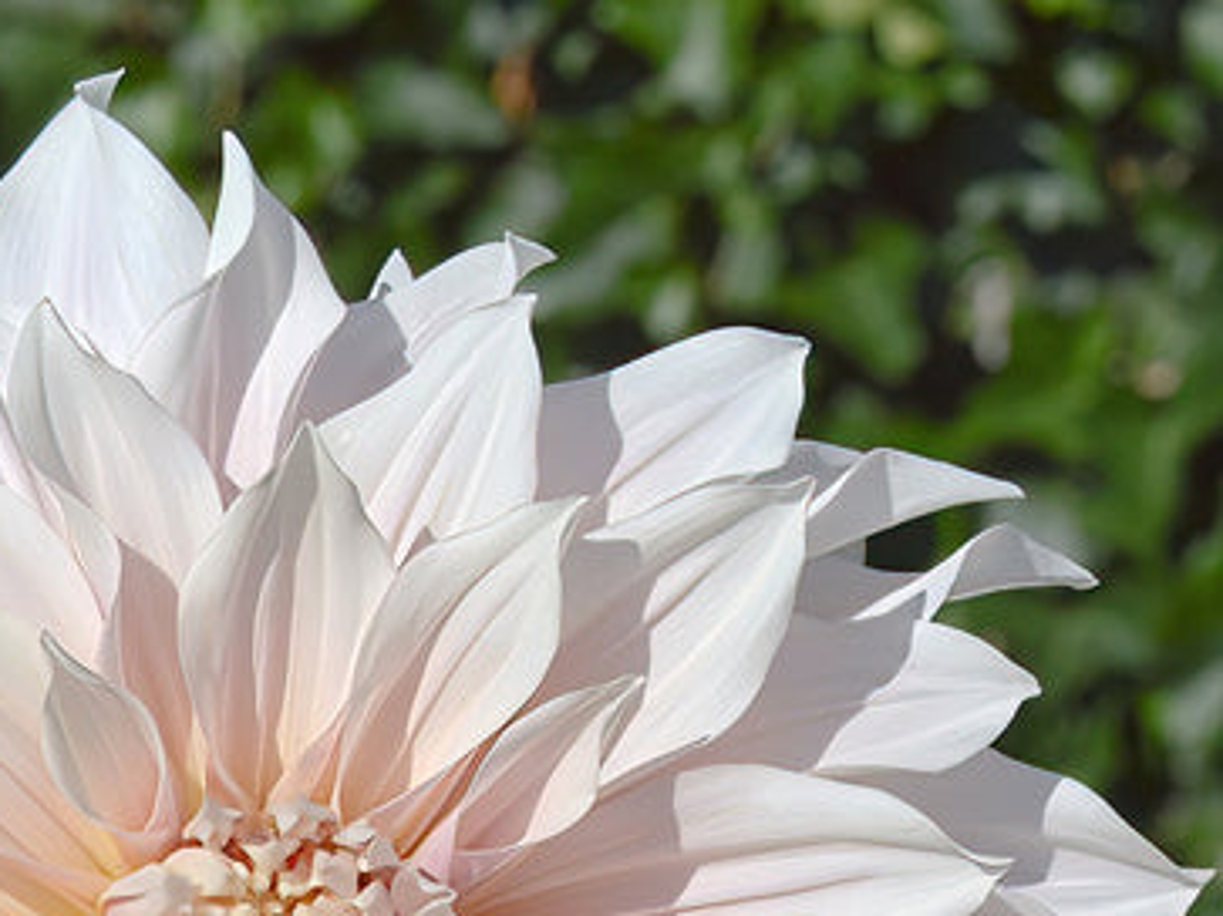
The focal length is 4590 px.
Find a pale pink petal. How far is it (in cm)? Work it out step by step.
Position in the image: (277, 617)
Edges: (234, 796), (318, 442)
Apparent span = √((318 − 234)² + (796 − 442)²) = 364 px
Actual span ≈ 4.1 cm
Depth = focal length × actual span / apparent span = 4590 × 4.1 / 364 = 51.7 cm
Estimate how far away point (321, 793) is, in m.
0.543
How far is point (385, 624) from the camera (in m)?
0.514
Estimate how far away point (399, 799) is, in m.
0.533
